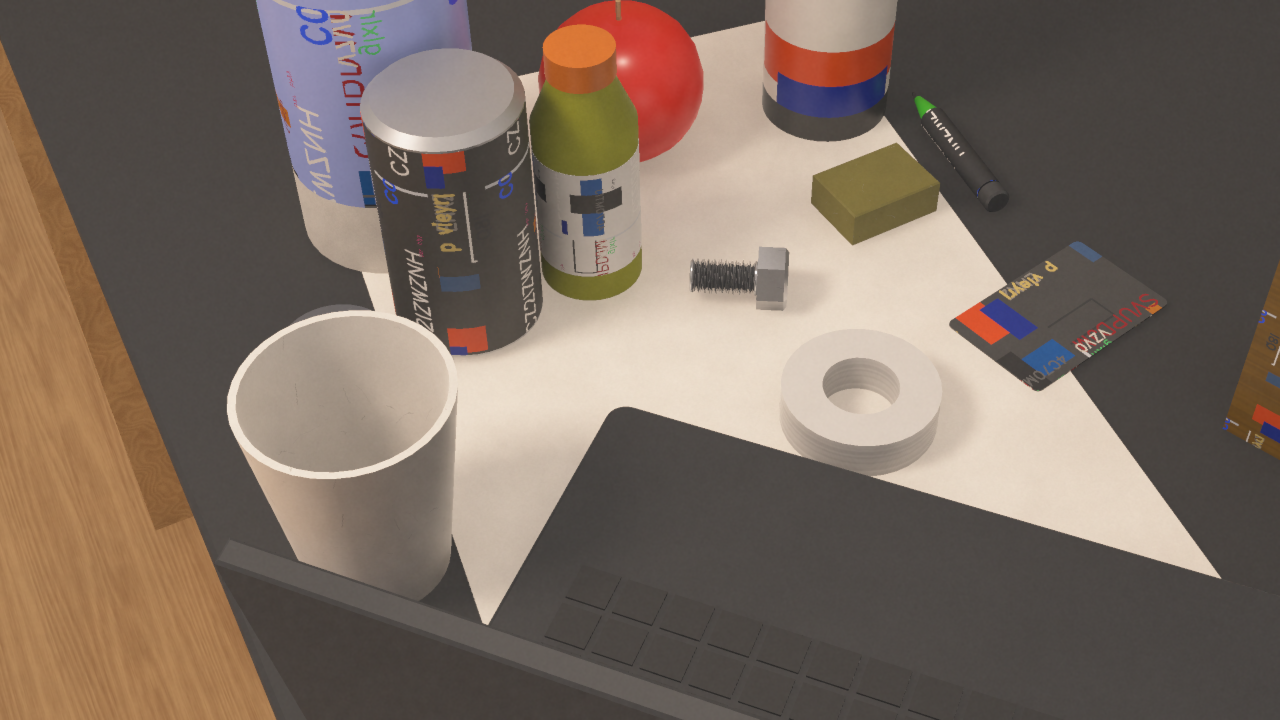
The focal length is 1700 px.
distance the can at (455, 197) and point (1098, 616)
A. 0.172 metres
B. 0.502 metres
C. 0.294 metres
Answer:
C
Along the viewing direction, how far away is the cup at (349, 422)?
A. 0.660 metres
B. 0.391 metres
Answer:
A
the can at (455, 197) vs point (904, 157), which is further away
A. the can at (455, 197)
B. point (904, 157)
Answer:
B
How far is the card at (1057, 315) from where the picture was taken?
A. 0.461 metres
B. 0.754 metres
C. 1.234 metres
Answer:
B
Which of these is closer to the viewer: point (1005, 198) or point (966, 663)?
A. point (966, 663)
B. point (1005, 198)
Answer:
A
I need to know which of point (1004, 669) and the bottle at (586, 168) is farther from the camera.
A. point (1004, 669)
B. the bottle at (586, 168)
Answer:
B
